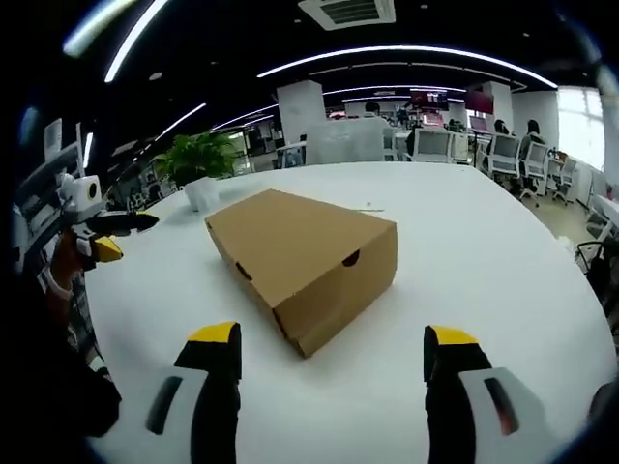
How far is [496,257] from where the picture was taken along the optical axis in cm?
25.0

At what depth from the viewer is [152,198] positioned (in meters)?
3.560

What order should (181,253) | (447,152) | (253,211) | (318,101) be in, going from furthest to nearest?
(318,101)
(447,152)
(181,253)
(253,211)

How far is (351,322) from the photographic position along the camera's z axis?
21.7 centimetres

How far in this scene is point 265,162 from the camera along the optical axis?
16.250 ft

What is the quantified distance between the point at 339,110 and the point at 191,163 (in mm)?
5786

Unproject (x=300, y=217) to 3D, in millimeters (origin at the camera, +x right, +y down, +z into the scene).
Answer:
(-31, -24, 265)

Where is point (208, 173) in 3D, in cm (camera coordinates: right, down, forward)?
(-44.0, -23.5, 65.6)

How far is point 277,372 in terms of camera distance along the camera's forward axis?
0.170m

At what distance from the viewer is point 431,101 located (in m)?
2.358

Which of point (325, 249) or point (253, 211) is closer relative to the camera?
point (325, 249)

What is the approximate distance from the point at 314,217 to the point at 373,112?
9.329ft

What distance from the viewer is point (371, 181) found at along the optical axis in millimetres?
666

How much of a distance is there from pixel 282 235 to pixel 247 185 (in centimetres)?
81.0

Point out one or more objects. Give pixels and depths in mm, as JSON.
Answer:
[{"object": "white table", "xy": [484, 242], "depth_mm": 291}, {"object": "potted plant", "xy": [198, 164], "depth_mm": 616}, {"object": "brown cardboard shoe box", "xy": [302, 263], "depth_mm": 176}]

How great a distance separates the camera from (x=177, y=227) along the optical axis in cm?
60.2

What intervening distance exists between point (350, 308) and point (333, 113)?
625.2cm

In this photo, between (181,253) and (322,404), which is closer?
(322,404)
